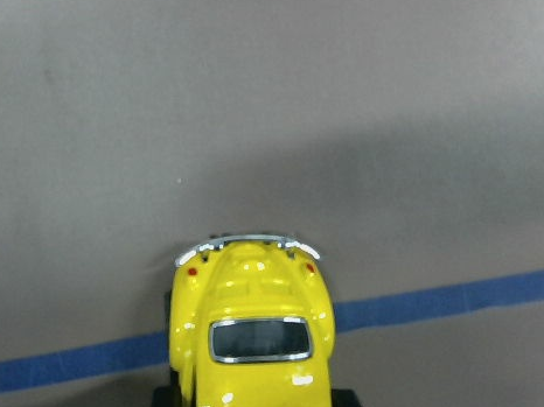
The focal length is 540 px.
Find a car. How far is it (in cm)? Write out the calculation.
Location: (250, 309)
Endpoints: (172, 369), (327, 369)
Size in the image = 327 - 172 = 155 px
Physical size: about 4.2 cm
Depth = focal length * physical size / size in the image = 540 * 4.2 / 155 = 14.6 cm
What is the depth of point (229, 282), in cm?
14.5
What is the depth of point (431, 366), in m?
0.17
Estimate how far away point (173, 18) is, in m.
0.14
